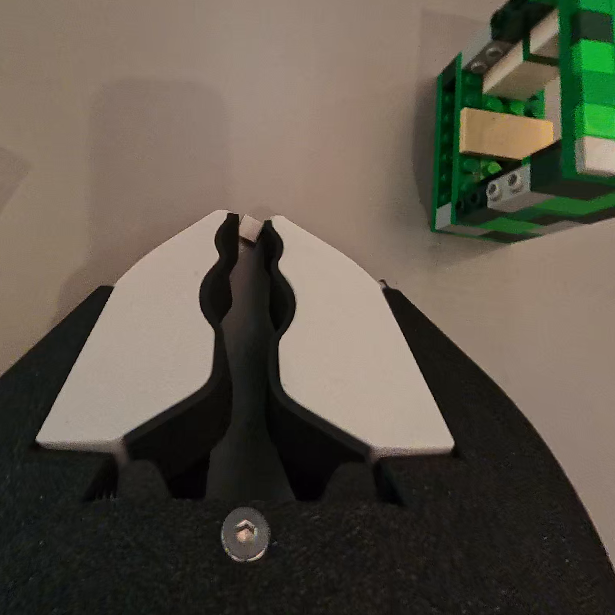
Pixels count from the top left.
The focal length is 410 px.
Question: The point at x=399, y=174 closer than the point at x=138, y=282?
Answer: No

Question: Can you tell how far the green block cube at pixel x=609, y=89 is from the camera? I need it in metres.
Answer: About 0.098 metres

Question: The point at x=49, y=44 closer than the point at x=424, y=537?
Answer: No

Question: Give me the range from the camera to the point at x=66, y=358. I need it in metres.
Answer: About 0.073 metres

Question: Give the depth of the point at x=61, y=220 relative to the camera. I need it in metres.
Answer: About 0.126 metres

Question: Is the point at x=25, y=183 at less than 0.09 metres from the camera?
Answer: No

